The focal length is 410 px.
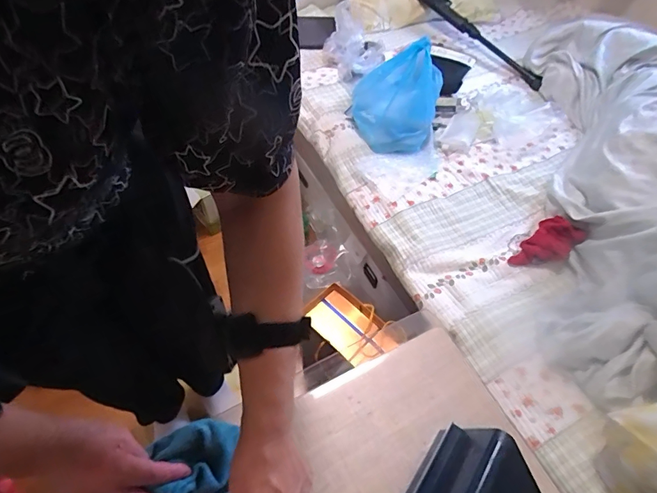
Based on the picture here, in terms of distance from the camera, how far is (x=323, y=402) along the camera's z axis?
1.659ft

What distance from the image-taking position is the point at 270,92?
25.8 centimetres

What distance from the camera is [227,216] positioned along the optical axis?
1.176 feet

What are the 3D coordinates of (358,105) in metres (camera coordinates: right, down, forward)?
(0.093, -0.443, 1.298)

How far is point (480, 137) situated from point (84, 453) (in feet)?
4.110

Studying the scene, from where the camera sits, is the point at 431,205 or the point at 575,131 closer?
the point at 431,205

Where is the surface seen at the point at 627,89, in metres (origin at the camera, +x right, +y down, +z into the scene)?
(0.891, -0.467, 1.234)

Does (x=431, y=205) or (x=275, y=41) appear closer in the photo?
(x=275, y=41)

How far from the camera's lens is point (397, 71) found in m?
1.186

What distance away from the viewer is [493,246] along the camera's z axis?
1041 millimetres

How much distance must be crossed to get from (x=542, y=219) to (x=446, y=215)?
9.80 inches

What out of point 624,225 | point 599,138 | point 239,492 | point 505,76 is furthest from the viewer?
point 505,76

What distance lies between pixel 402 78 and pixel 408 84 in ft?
0.097

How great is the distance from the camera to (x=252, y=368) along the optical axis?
352 mm

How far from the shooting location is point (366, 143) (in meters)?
1.223

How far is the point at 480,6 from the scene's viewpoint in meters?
1.671

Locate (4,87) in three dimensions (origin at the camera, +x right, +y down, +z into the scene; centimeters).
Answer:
(-15.0, -7.4, 19.3)

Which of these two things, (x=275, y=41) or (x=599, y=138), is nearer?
(x=275, y=41)

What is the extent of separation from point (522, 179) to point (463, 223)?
0.278 m

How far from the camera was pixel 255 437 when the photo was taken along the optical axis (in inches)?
13.88

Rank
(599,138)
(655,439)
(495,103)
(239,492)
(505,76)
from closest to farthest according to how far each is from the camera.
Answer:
(239,492), (655,439), (599,138), (495,103), (505,76)

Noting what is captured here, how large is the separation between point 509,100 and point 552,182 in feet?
0.971

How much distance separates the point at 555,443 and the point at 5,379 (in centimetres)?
83.7
